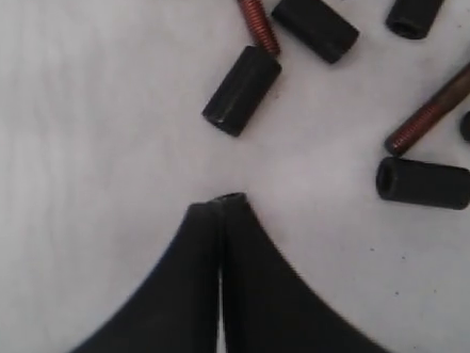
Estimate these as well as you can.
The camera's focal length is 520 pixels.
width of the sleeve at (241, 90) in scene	17 millimeters
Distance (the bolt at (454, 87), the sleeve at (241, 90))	89 millimeters
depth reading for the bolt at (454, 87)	216 millimeters
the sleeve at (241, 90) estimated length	35 millimeters
